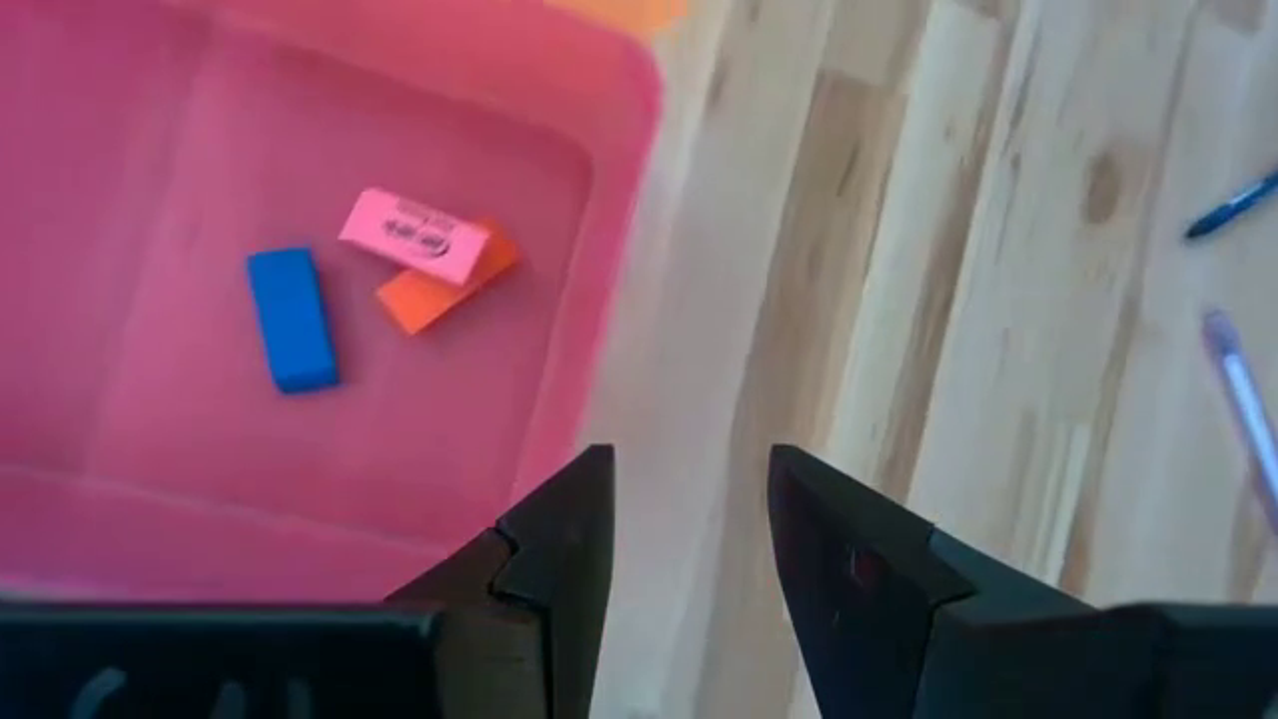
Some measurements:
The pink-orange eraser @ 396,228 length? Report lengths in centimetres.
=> 4.8
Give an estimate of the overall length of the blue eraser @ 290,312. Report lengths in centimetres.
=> 4.8
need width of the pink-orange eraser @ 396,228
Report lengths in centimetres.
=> 2.3
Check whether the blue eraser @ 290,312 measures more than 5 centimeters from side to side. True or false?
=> False.
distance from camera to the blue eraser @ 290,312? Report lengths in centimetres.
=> 22.1
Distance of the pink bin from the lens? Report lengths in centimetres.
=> 22.4
